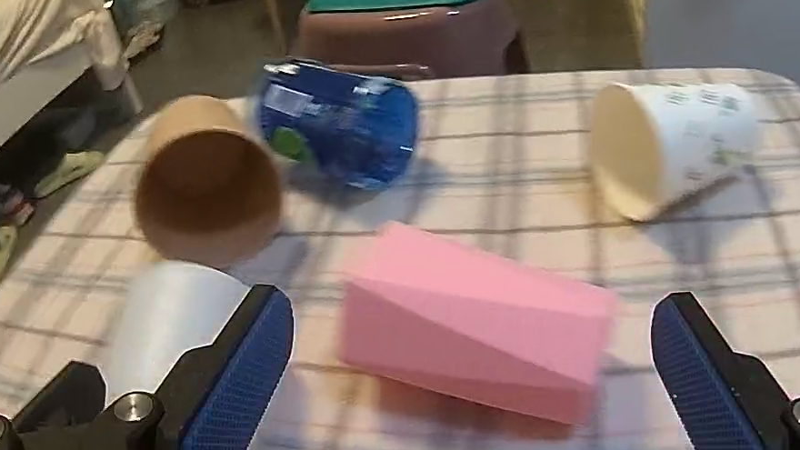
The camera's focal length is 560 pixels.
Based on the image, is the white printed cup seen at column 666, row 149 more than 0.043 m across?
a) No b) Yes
b)
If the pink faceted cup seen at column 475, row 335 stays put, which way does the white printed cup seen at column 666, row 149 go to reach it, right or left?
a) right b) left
b)
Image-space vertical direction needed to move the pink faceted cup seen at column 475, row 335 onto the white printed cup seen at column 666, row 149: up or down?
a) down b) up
b)
